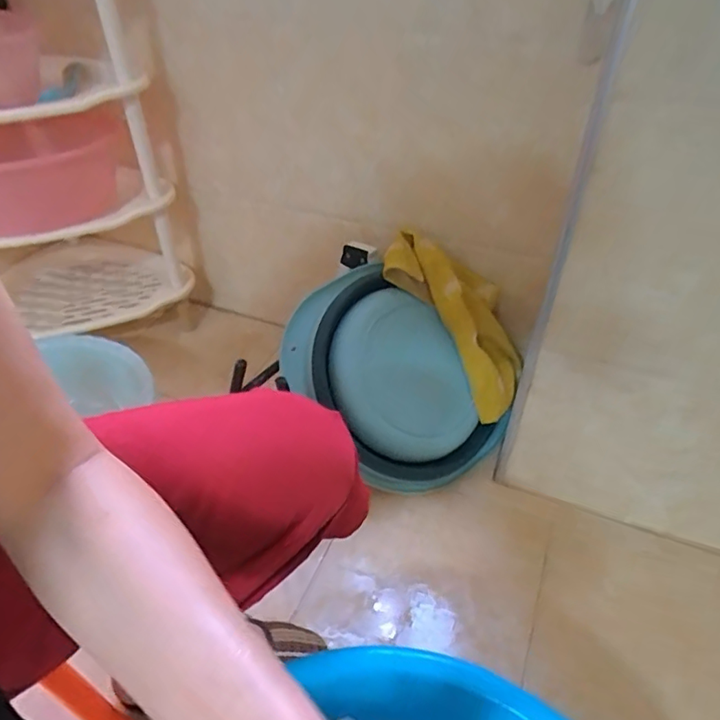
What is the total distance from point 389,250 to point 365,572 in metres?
0.482

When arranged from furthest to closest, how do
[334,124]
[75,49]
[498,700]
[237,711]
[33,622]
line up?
[75,49] > [334,124] > [498,700] > [33,622] > [237,711]

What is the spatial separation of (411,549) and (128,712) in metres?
0.391

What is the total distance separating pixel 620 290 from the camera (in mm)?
592

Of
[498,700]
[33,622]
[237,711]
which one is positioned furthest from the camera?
[498,700]

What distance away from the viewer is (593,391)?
0.706 m

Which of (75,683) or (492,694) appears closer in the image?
(492,694)

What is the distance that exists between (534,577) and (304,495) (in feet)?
1.641

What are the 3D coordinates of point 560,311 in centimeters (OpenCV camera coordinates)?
(24.0, -5.8, 64.2)

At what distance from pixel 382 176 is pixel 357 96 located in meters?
0.128

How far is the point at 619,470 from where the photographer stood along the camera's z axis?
77.0 centimetres

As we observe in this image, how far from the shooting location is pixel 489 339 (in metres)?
0.849

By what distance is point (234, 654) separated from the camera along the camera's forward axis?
0.255 metres

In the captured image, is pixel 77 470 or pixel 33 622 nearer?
pixel 77 470

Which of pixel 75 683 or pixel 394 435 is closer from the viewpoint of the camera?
pixel 75 683

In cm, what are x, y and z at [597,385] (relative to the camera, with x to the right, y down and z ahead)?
(30.8, 3.3, 69.7)

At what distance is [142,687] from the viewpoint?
0.259 metres

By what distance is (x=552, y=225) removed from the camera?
715 millimetres

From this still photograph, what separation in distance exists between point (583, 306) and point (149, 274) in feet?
3.093

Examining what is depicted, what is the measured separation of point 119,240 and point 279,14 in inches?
25.16

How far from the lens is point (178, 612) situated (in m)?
0.264

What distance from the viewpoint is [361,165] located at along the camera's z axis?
2.798ft

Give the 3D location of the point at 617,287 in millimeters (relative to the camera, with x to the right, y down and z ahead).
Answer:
(283, -80, 591)
